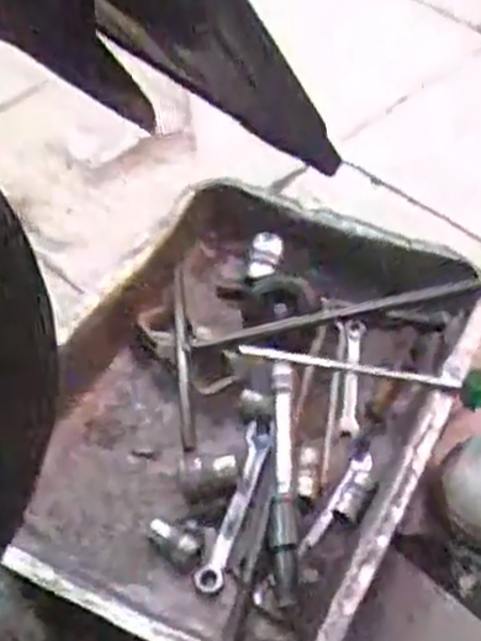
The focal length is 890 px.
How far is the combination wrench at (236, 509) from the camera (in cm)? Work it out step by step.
Edges: (265, 424), (203, 595)
True size parallel to the image plane ≈ 13.1 cm
Apparent size = √((265 − 203)² + (595 − 424)²) = 182 px
Depth = focal length × true size ÷ apparent size = 890 × 13.1 ÷ 182 = 64.1 cm
